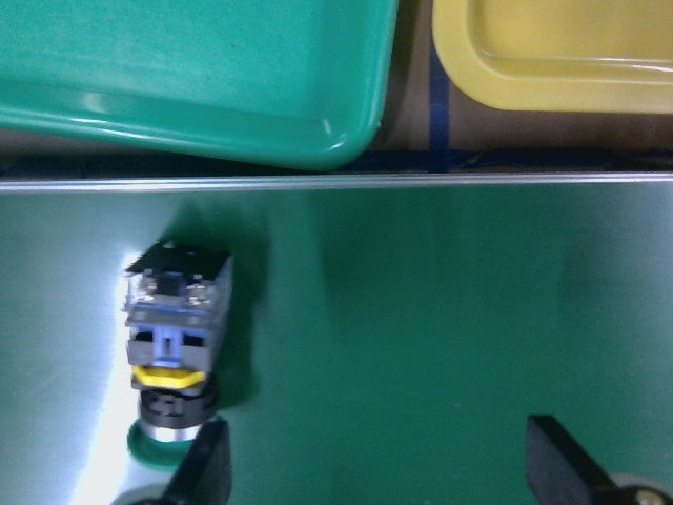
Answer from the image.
depth check: pixel (x=588, y=488) vs pixel (x=573, y=312), which is farther
=> pixel (x=573, y=312)
depth check: pixel (x=605, y=161) vs pixel (x=191, y=249), which is farther
=> pixel (x=605, y=161)
depth check: pixel (x=284, y=118) vs pixel (x=424, y=214), which is farther
=> pixel (x=284, y=118)
